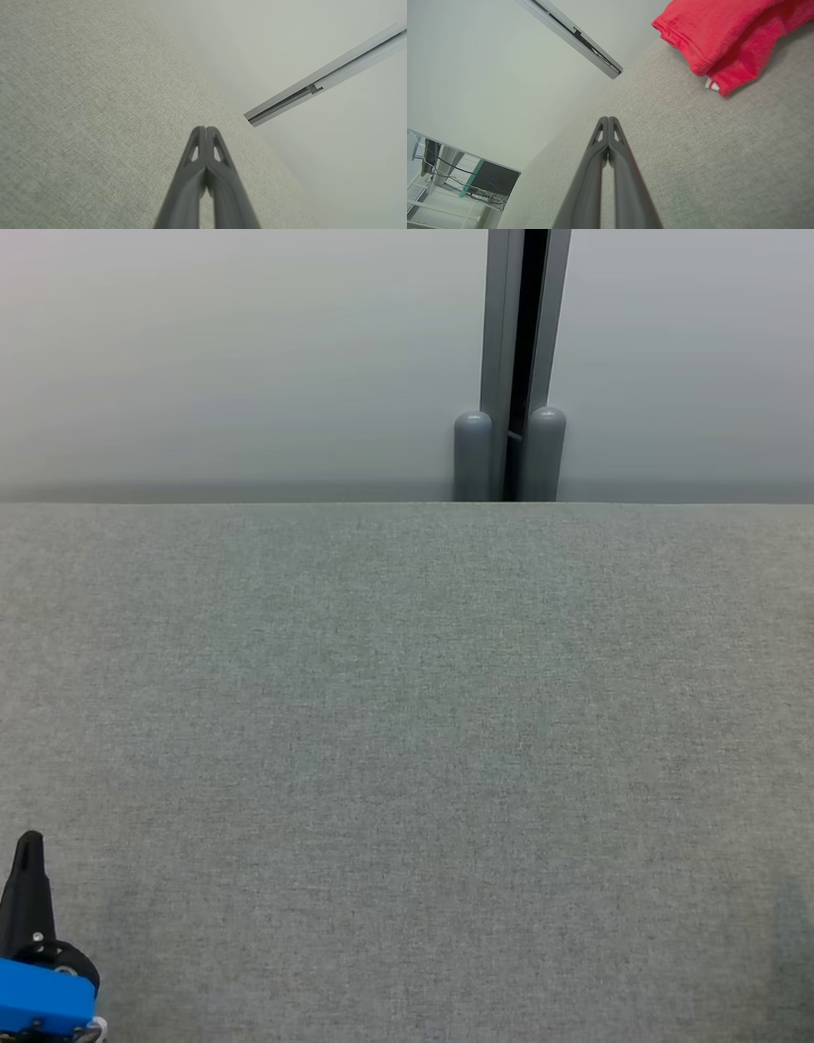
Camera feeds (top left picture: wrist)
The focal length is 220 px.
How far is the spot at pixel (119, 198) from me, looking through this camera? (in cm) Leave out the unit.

15.7

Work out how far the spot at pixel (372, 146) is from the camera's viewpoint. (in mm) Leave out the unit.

715

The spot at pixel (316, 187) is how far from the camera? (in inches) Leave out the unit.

33.7

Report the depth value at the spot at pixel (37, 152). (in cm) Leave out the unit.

13.6

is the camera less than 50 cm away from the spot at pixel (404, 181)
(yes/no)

no

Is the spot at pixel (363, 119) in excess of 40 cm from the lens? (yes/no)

yes

